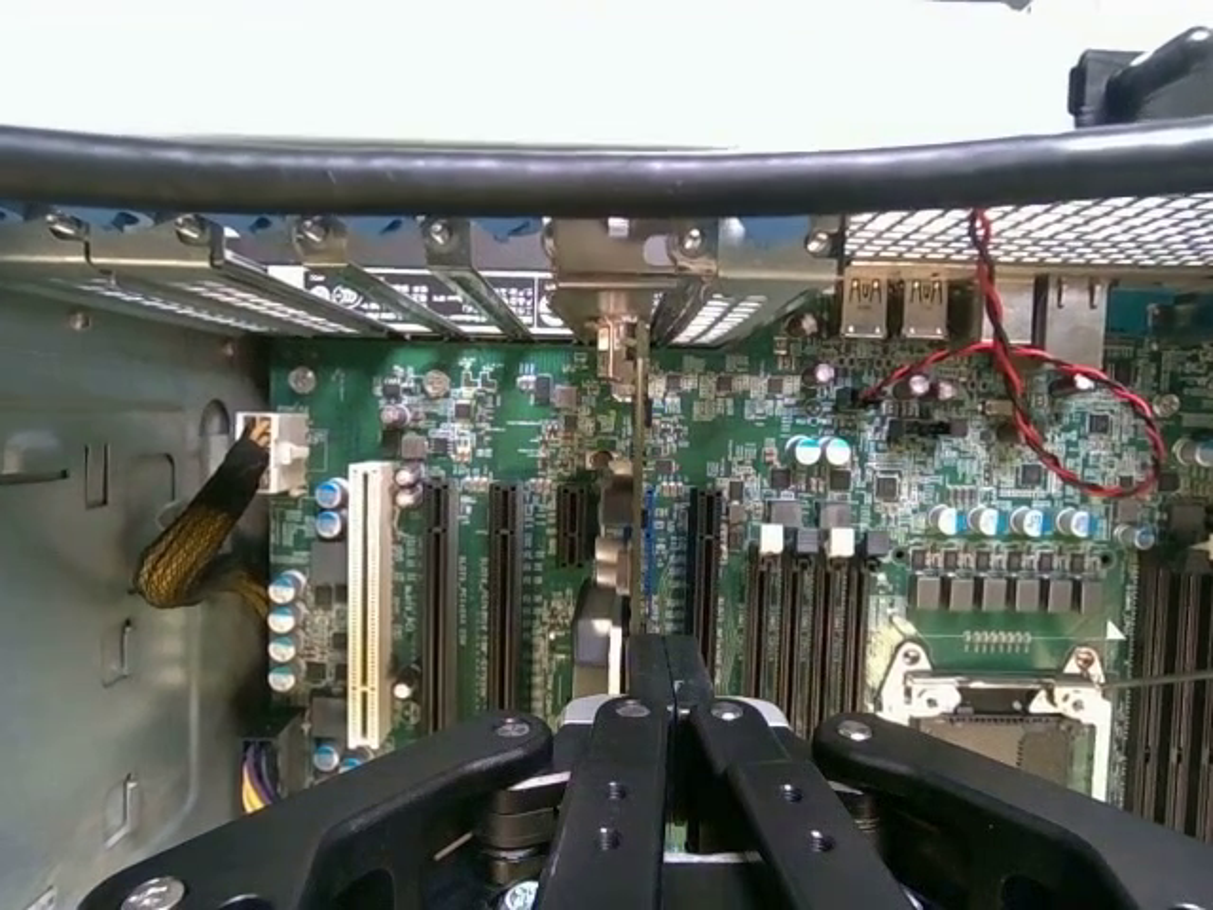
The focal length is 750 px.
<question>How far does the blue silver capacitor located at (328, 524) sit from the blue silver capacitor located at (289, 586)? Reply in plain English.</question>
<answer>roughly 2.3 cm</answer>
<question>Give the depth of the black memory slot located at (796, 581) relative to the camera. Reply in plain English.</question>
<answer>22.9 cm or so.</answer>
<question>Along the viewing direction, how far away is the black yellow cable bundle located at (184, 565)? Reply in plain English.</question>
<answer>Roughly 16.5 cm from the viewpoint.</answer>
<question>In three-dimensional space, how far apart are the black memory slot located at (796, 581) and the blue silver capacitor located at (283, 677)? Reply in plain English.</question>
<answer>Around 16.0 cm.</answer>
